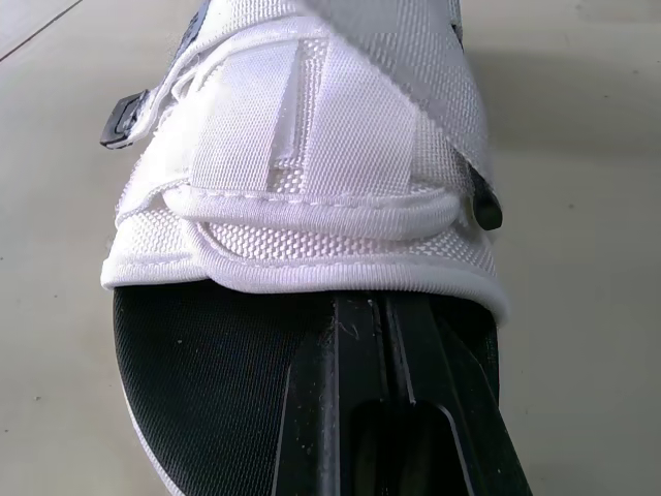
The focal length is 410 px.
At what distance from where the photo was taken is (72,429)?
0.10 m

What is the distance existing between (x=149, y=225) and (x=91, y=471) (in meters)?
0.06

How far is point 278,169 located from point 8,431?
0.09 m

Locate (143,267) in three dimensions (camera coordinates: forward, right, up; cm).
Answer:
(9.2, -4.3, -0.4)

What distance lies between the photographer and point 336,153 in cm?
7.9

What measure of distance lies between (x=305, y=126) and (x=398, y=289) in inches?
1.49

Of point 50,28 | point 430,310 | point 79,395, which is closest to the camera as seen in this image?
point 430,310

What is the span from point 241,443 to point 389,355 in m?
0.04

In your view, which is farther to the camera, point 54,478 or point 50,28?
point 50,28

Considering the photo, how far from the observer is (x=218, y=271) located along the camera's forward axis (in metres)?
0.08

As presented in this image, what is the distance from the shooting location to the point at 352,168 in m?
0.08

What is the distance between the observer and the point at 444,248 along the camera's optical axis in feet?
0.26

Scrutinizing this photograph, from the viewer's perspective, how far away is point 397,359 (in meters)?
0.06

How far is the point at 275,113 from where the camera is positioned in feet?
0.28

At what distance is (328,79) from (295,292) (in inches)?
1.82

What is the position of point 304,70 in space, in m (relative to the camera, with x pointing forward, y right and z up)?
(0.089, -0.006, 0.039)

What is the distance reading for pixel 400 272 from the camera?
7.3 centimetres

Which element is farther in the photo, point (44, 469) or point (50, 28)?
point (50, 28)

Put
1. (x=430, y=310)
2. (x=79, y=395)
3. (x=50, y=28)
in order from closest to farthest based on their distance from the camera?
(x=430, y=310), (x=79, y=395), (x=50, y=28)

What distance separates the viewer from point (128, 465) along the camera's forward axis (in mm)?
91

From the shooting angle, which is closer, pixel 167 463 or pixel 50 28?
pixel 167 463

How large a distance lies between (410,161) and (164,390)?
7.0 centimetres

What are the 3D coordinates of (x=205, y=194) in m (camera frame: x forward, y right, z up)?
(0.082, -0.026, 0.011)
